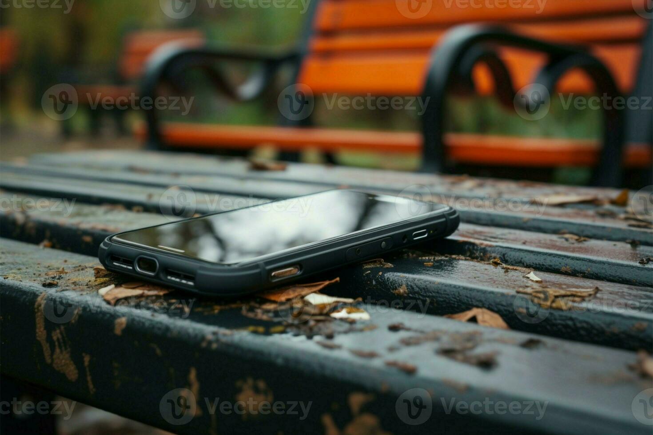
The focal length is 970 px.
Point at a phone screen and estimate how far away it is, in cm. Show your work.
Pixel: (278, 226)
Opposite edges: (113, 239), (443, 205)
Size in the image = √((443 − 113)² + (239 − 205)²) = 332 px
True size ≈ 12.8 cm
Depth = focal length × true size / size in the image = 970 × 12.8 / 332 = 37.4 cm
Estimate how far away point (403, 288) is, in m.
0.343
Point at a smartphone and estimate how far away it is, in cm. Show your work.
Pixel: (273, 241)
Opposite edges: (104, 265), (456, 215)
Size in the image = √((456 − 104)² + (265 − 215)²) = 356 px
True size ≈ 13.1 cm
Depth = focal length × true size / size in the image = 970 × 13.1 / 356 = 35.7 cm
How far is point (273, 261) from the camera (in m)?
0.329
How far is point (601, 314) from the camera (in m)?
0.313
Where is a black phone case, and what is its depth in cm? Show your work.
Pixel: (276, 262)
Opposite edges: (105, 267), (455, 228)
Size in the image = √((455 − 105)² + (267 − 228)²) = 352 px
True size ≈ 12.4 cm
Depth = focal length × true size / size in the image = 970 × 12.4 / 352 = 34.2 cm
